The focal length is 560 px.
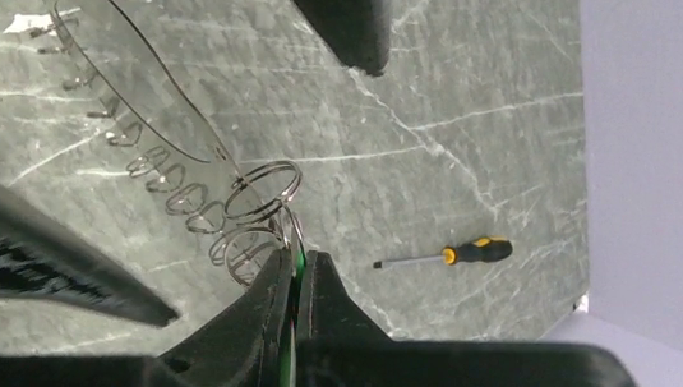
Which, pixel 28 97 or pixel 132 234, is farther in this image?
pixel 132 234

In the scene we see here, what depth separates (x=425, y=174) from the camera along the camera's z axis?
581 mm

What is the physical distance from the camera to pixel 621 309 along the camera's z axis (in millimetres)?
855

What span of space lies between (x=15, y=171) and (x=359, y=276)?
324mm

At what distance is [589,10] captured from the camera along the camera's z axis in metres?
0.682

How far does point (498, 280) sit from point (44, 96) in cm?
56.2

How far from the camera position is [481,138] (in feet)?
2.046

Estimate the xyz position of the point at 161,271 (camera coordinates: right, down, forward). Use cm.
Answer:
(-13.9, 6.0, 42.3)

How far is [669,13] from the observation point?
2.016ft

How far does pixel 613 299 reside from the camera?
858 millimetres

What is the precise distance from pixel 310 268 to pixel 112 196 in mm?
304

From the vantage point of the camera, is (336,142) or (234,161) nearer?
(234,161)

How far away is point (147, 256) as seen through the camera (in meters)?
0.413

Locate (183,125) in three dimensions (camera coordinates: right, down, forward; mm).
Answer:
(-117, -50, 406)

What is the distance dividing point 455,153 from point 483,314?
0.756 feet

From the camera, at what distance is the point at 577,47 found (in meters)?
0.698

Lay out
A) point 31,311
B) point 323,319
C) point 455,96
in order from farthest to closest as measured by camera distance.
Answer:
point 455,96
point 31,311
point 323,319

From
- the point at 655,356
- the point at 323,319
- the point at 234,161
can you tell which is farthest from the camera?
the point at 655,356

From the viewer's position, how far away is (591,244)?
0.841m

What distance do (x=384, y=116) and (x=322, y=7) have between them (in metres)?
0.405

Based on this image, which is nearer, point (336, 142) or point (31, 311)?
point (31, 311)

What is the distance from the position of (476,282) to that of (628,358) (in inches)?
12.37

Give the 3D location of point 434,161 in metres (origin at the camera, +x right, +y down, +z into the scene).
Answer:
(0.097, -0.033, 0.584)
